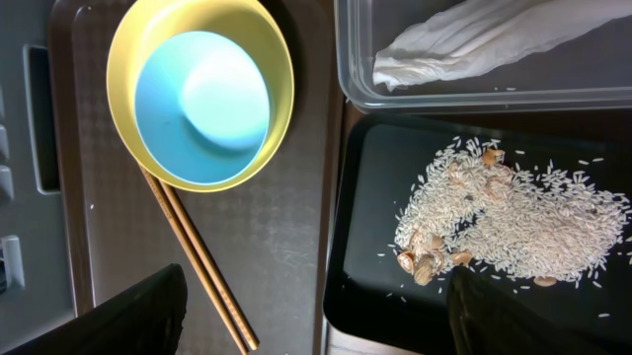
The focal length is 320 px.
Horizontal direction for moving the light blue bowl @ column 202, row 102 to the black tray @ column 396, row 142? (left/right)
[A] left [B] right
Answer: B
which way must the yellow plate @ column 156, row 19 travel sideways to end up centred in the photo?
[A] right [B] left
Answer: A
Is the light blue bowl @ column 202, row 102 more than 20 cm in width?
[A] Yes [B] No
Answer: B
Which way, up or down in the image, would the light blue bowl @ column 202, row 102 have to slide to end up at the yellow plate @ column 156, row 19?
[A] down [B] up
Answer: B
